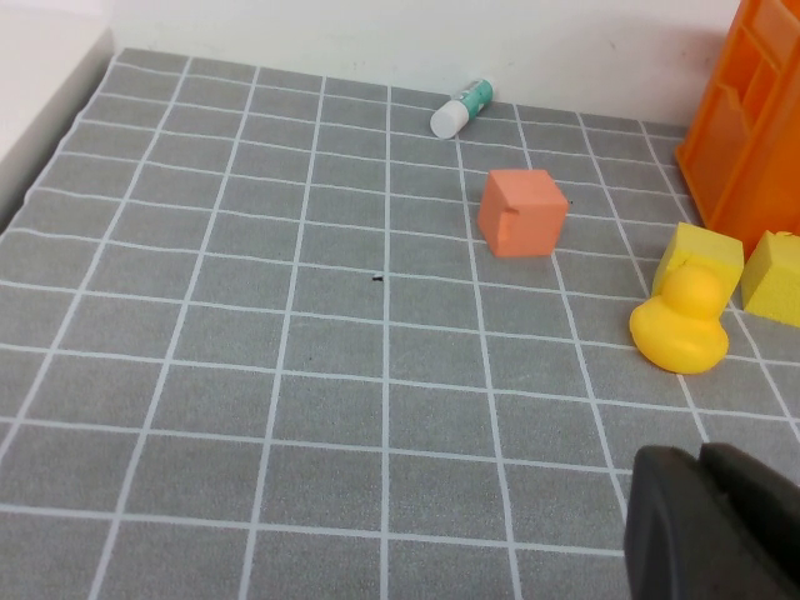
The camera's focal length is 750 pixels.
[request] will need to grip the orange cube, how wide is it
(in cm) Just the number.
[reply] 5.2
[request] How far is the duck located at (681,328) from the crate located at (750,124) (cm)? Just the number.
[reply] 15.3
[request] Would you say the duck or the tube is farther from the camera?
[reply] tube
